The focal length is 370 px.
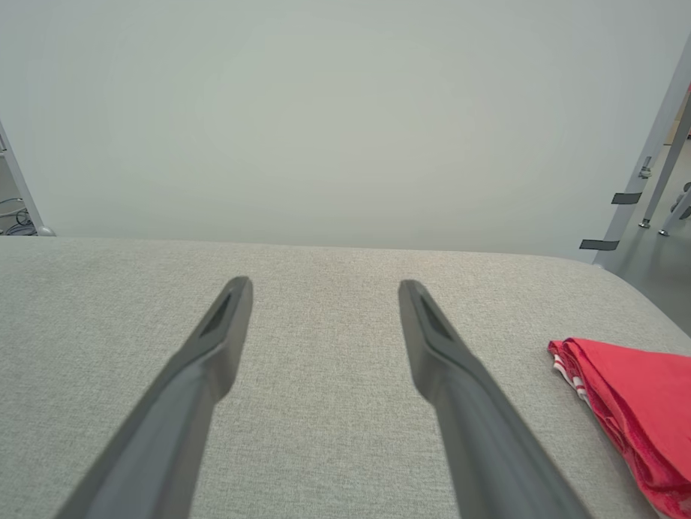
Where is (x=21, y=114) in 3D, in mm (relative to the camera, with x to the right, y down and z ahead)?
(-631, -283, 641)

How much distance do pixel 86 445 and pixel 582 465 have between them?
348 mm

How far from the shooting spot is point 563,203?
2.225 feet

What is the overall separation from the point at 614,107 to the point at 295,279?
0.56 metres

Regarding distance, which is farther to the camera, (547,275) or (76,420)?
(547,275)

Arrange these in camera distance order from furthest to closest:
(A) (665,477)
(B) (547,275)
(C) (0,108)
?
(C) (0,108) → (B) (547,275) → (A) (665,477)

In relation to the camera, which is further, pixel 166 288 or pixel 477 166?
pixel 477 166

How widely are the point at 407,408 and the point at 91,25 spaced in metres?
0.74

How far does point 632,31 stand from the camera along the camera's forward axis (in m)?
0.53

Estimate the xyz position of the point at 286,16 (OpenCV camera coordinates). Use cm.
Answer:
(-8.8, -37.0, 54.1)

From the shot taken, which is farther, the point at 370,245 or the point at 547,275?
the point at 370,245

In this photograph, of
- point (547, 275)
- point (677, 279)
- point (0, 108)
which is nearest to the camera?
point (547, 275)

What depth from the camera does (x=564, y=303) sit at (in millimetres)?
426

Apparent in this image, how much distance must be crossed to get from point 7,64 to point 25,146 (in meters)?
0.16

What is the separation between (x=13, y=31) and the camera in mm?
560

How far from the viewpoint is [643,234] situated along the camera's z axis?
1576 millimetres

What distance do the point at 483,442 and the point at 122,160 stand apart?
80.2 cm

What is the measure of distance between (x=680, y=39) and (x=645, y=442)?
1.920ft

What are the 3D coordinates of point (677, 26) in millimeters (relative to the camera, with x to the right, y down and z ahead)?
(466, -327, 523)

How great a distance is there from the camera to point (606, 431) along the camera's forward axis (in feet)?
0.93

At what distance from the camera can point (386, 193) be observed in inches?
27.01

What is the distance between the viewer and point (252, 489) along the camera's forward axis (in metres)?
0.23

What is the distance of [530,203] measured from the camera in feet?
2.23
